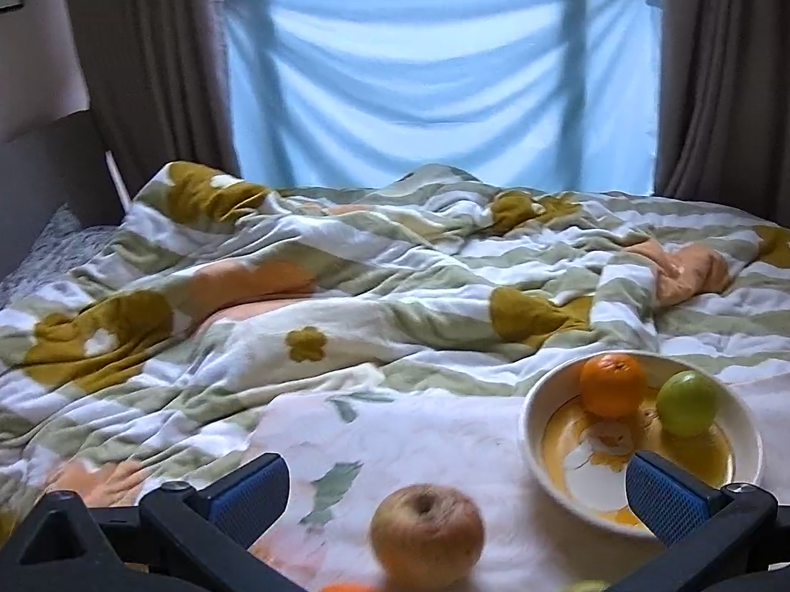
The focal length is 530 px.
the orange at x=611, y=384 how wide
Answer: 2.3 in
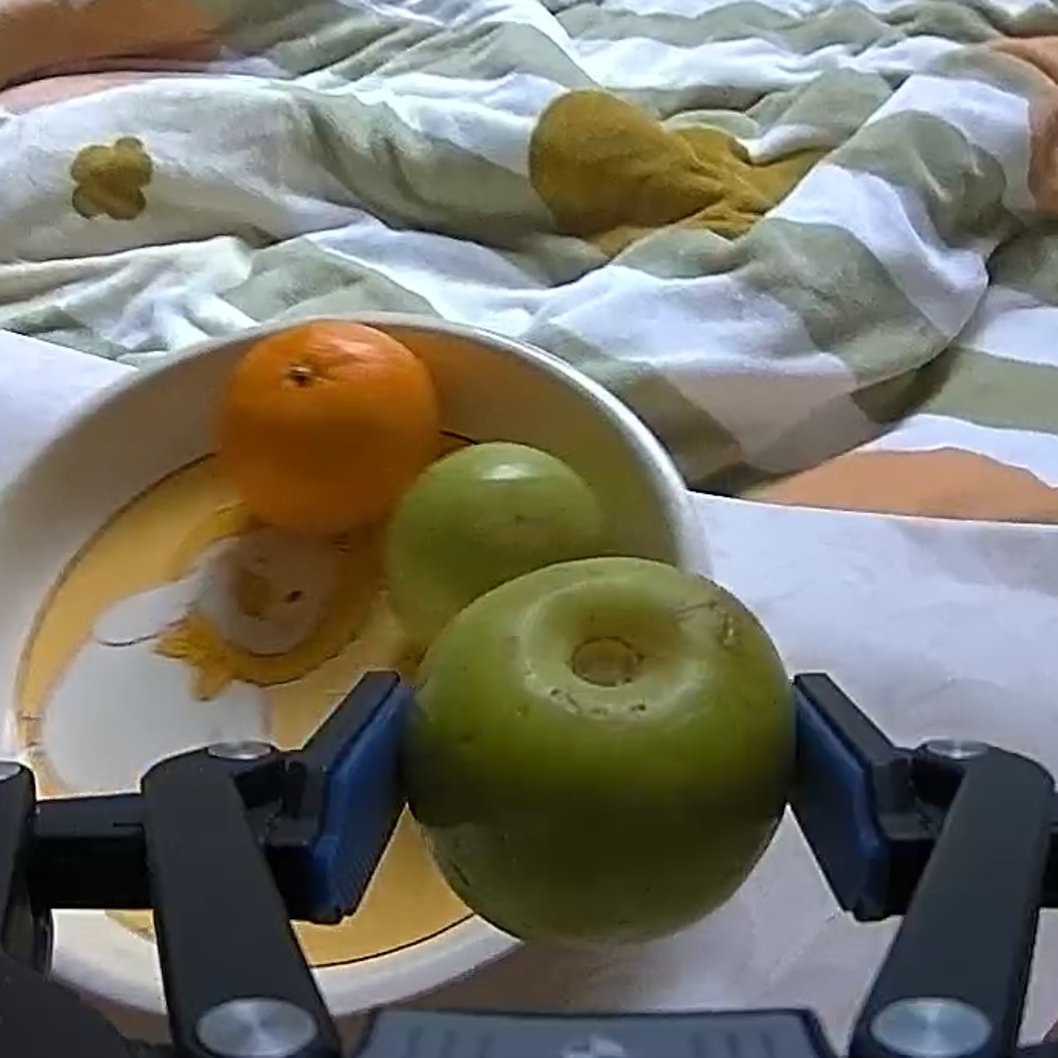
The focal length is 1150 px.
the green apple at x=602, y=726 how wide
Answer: 1.6 in
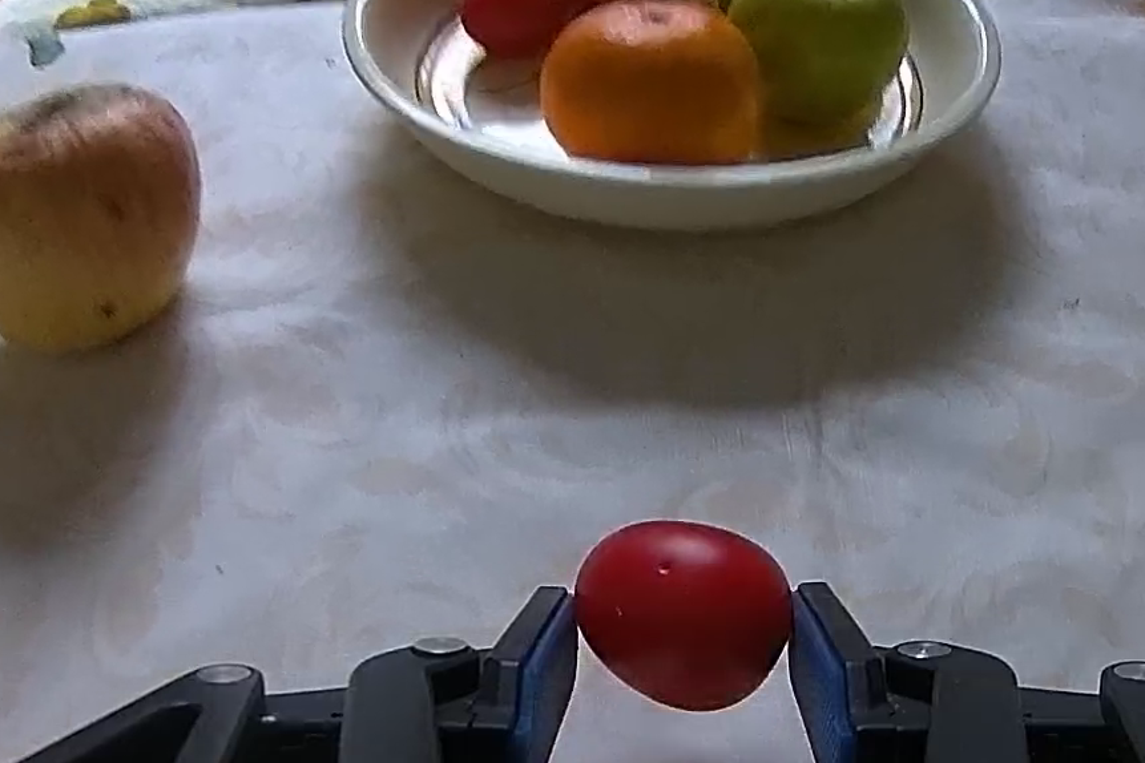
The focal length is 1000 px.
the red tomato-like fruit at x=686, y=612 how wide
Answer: 1.3 in
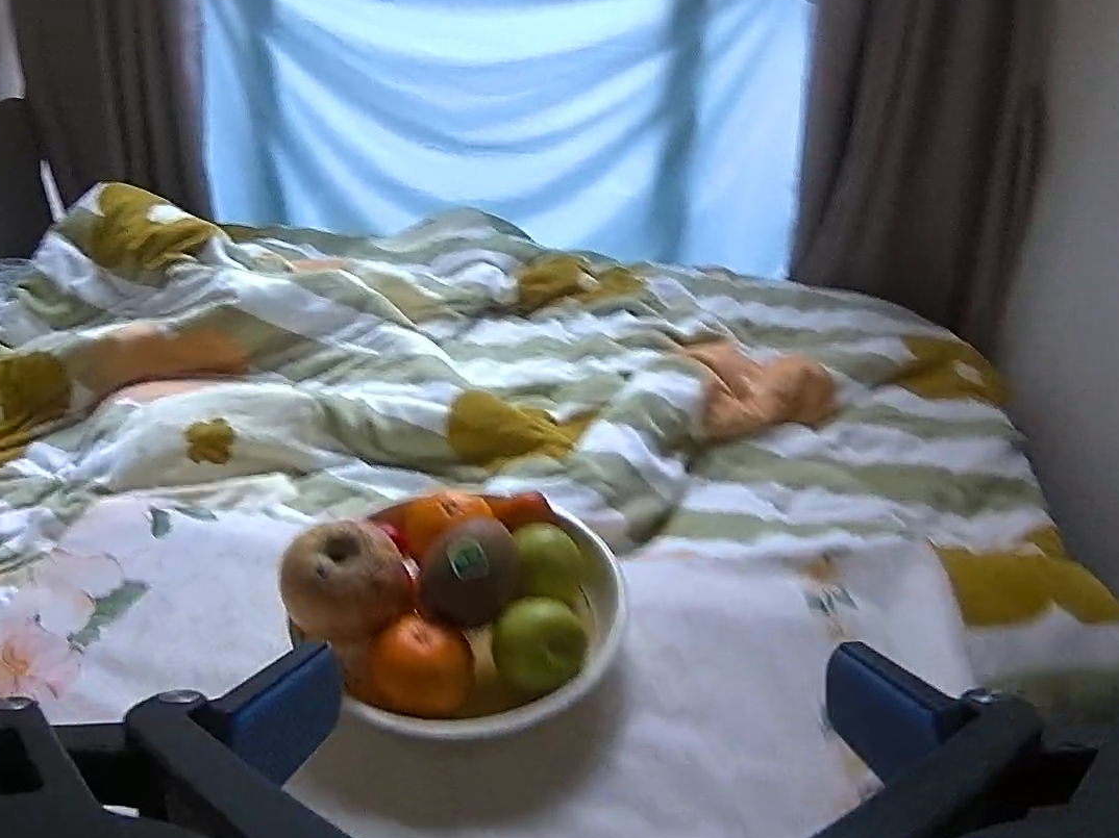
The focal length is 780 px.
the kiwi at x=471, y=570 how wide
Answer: 2.4 in
